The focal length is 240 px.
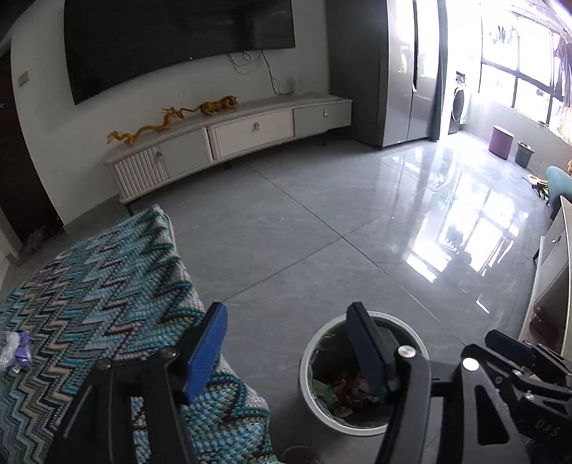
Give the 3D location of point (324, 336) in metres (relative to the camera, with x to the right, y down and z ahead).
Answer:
(0.073, 0.199, 0.412)

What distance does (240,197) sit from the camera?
1277 mm

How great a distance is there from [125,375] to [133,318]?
0.21 m

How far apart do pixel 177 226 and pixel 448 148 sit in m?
2.51

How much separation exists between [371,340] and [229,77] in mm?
1754

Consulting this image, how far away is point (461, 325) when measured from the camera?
24.21 inches

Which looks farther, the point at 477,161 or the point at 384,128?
the point at 477,161

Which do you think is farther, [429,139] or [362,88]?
[429,139]

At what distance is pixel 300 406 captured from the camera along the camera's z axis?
0.50 metres

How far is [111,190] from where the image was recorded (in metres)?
1.28

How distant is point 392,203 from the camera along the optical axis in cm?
117.1

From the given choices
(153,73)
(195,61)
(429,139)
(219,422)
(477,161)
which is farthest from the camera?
(429,139)

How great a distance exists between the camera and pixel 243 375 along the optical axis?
0.58 meters

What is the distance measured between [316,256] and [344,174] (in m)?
0.73

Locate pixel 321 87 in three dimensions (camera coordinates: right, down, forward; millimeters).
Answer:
(311, -1288, 1781)

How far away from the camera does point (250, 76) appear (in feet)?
4.69

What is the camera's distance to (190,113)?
4.372 ft
